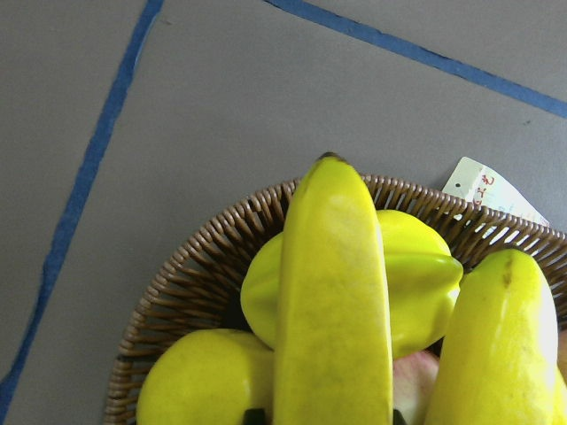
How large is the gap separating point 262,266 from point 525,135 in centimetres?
19.6

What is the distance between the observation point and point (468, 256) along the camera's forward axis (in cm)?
23.1

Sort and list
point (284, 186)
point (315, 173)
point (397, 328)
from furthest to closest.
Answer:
point (284, 186), point (397, 328), point (315, 173)

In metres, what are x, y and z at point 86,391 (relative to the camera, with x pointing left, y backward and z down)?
(0.108, -0.222, 0.098)

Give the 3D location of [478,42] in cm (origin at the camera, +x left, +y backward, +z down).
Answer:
(-12.5, -26.4, -10.9)

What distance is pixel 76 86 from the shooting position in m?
0.232

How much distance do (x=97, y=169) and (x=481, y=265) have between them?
7.94 inches

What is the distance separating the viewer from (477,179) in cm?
25.2

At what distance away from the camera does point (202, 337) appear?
172 mm

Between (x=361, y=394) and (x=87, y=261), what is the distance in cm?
17.5

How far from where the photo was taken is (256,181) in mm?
241

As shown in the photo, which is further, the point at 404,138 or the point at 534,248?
the point at 404,138

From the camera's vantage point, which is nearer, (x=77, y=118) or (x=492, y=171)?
(x=77, y=118)

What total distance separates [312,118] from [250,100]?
39 mm

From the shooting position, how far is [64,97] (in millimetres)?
231

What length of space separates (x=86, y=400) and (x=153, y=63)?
0.192 meters

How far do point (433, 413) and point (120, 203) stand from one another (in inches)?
7.31

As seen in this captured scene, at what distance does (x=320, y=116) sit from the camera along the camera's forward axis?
248 millimetres

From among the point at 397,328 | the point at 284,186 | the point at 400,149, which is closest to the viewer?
the point at 397,328

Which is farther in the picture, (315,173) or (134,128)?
(134,128)

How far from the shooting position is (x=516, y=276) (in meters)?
0.156

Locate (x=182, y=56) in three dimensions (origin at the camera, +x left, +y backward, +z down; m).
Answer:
(0.060, -0.240, -0.091)

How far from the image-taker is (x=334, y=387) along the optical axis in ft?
0.368
